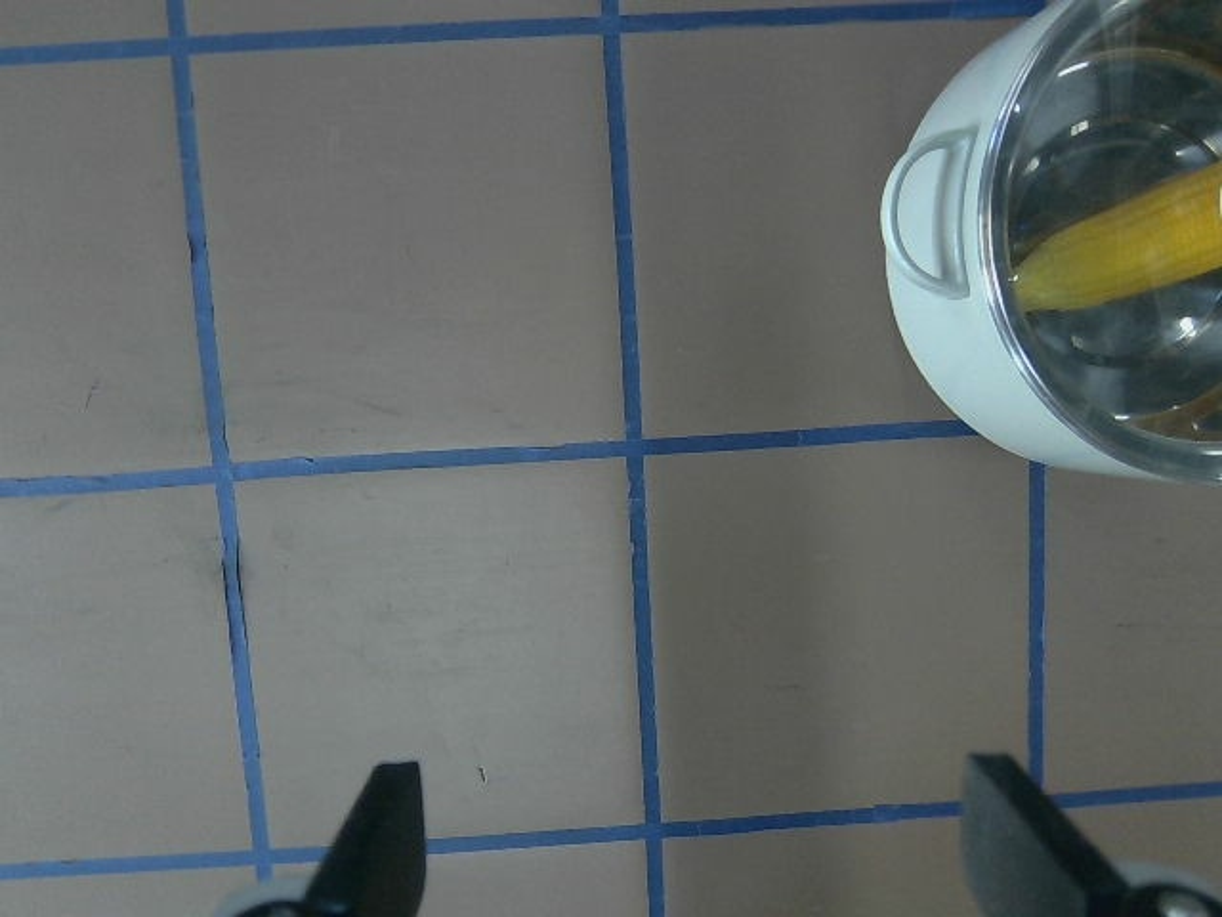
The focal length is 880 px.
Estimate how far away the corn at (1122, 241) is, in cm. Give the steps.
Real size ~ 4.4 cm
Endpoints: (1111, 209), (1140, 292)
Size in pixels = sqrt((1140 - 1111)**2 + (292 - 209)**2) = 88 px
Depth = focal length * real size / size in pixels = 880 * 4.4 / 88 = 44.0 cm
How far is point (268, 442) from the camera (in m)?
0.513
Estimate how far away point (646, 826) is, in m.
0.545
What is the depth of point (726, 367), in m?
0.516
